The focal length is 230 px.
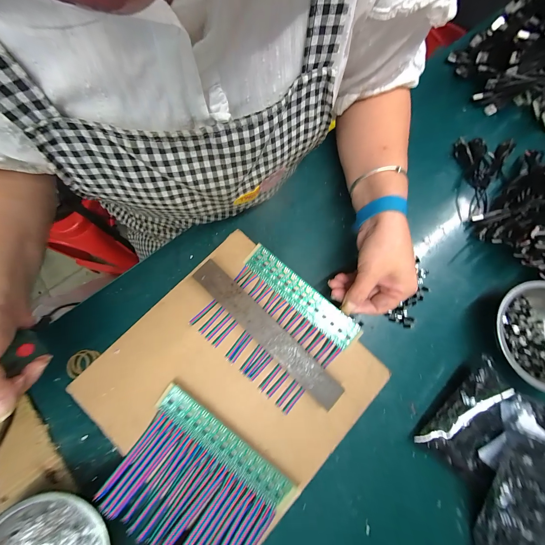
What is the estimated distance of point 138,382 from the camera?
255 mm

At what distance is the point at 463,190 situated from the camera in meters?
0.361

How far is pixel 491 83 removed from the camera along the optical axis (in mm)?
362

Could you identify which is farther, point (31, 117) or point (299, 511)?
point (299, 511)

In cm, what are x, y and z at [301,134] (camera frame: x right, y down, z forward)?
(3.0, -14.3, 23.9)

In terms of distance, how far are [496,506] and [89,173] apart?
523 mm

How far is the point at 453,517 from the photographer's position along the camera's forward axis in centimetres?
27.2

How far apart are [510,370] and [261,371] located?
0.961 ft

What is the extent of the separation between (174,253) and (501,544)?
0.507 meters

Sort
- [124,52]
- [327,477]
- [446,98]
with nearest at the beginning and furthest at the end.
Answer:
[124,52] < [327,477] < [446,98]

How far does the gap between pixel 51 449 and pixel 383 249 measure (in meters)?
0.445

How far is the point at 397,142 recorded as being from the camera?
0.931ft

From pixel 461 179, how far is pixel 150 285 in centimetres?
49.7

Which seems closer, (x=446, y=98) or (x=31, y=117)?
(x=31, y=117)

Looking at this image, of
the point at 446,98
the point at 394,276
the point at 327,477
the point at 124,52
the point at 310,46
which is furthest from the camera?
the point at 446,98

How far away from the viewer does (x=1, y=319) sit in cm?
20.3

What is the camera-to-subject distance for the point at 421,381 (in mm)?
300

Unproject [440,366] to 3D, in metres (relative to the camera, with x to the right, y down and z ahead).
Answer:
(0.221, 0.124, 0.304)

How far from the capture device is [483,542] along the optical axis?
0.251m

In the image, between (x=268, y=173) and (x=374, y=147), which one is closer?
(x=268, y=173)

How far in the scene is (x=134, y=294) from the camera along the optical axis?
0.313 m

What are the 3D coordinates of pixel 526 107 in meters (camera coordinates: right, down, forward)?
(0.426, -0.277, 0.387)

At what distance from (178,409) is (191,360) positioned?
49 mm
